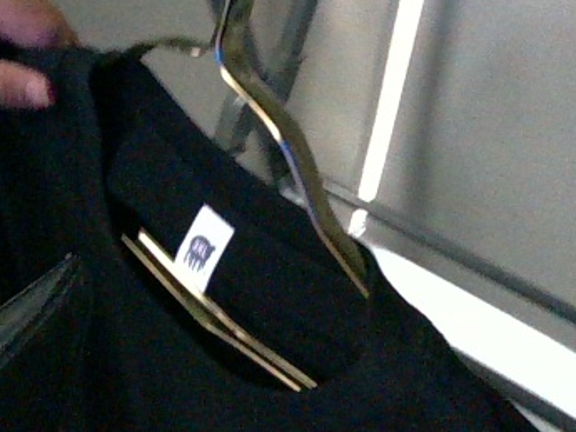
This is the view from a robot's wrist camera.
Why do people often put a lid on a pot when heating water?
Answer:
A lid keeps the heat in, so the water boils faster.
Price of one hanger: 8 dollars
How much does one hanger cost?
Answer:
8 dollars
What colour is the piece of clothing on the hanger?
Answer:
The clothing looks black.
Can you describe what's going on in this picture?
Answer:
A dark garment is hanging on a shiny metal hanger, with a small tag visible inside its neckline. Fingertips show at the upper left, near the garment. Behind it are pale surfaces and some metal bars.
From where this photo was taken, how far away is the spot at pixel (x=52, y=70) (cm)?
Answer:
The camera is separated from the spot at pixel (x=52, y=70) by 32.3 cm.
